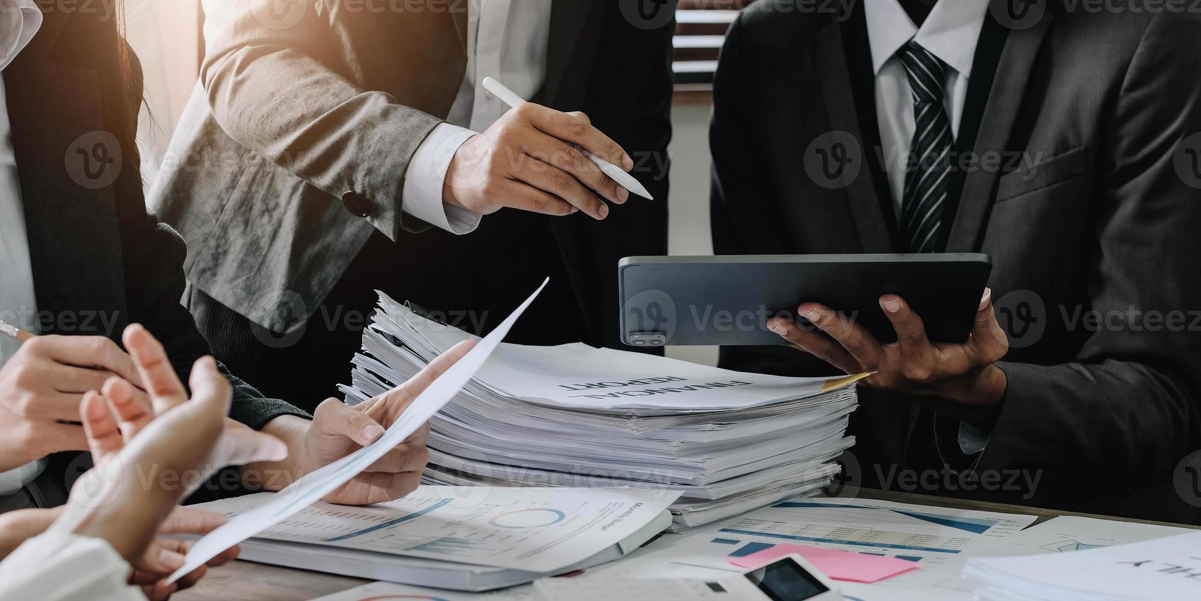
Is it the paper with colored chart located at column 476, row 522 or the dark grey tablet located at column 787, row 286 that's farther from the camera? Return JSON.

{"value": "dark grey tablet"}

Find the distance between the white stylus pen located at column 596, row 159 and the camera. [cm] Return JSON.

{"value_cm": 80.7}

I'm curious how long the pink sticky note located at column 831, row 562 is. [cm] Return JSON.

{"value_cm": 9.8}

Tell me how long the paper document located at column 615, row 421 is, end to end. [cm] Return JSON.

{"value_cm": 30.9}

